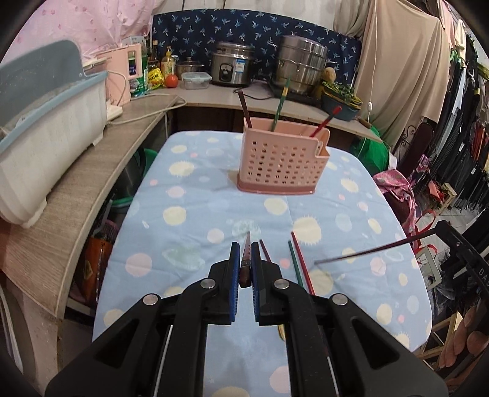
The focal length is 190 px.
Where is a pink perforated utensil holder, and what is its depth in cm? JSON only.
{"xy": [281, 162], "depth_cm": 35.7}
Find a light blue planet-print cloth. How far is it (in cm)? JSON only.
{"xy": [187, 213], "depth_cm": 34.8}
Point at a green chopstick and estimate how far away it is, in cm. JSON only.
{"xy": [294, 261], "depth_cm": 30.5}
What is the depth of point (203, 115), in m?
0.84
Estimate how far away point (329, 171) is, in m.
0.52
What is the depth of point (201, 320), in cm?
5.3
